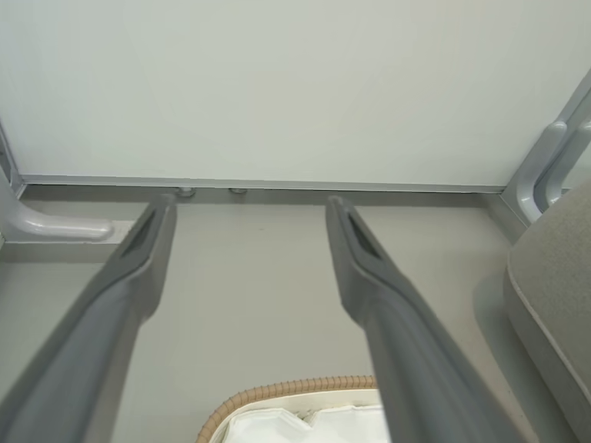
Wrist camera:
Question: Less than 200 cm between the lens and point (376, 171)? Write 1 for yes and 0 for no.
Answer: 1

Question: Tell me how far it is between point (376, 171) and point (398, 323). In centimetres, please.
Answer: 67.5 cm or so.

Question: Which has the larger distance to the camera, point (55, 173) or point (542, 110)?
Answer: The more distant is point (542, 110).

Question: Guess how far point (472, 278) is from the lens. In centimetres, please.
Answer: 73.0 cm from the camera.

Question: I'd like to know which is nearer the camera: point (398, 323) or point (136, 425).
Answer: The nearer one is point (398, 323).

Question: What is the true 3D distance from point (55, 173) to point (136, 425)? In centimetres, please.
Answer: About 41.1 cm, straight-line.

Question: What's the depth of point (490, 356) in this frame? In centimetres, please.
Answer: 62.6 cm, roughly.

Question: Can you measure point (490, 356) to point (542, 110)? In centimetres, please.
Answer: roughly 42.8 cm

